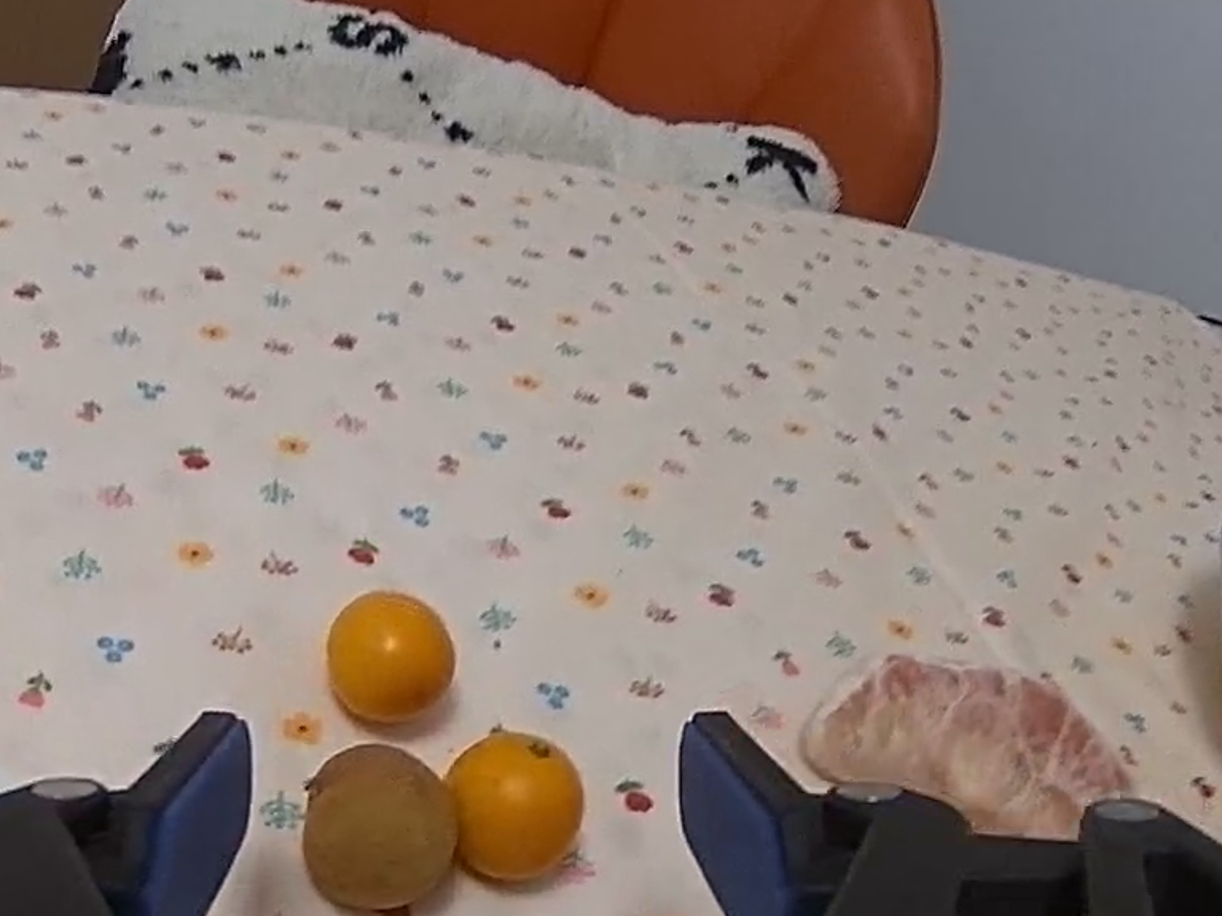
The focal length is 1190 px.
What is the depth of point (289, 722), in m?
0.219
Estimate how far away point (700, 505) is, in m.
0.317
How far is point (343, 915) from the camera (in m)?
0.189
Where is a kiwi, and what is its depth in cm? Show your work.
Location: (381, 827)
Edges: (301, 829), (458, 829)
Size in pixels = 458 - 301 = 157 px
Real size: about 2.5 cm
Distance from the camera = focal length * real size / size in pixels = 1190 * 2.5 / 157 = 18.9 cm
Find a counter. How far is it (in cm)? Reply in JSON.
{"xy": [325, 381], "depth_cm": 31.5}
